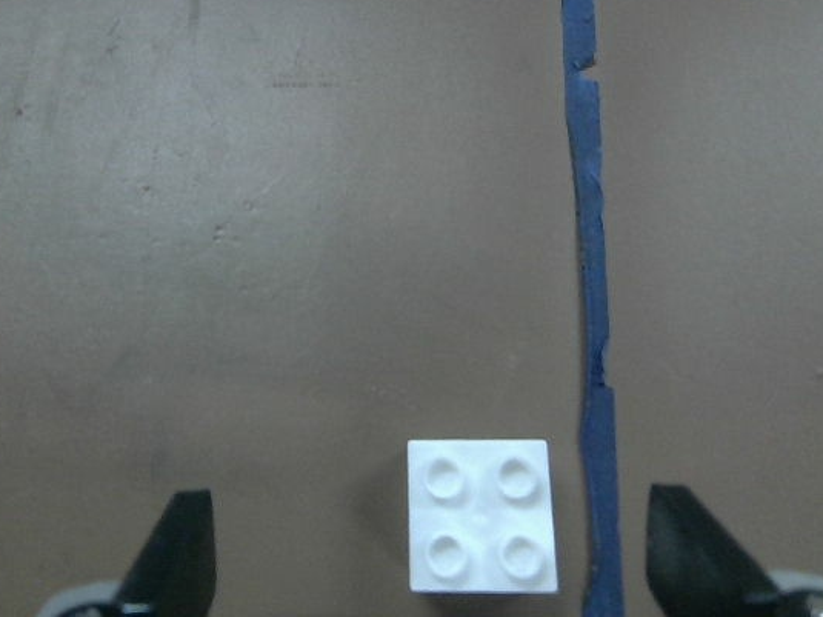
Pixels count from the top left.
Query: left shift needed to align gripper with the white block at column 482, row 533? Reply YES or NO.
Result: NO.
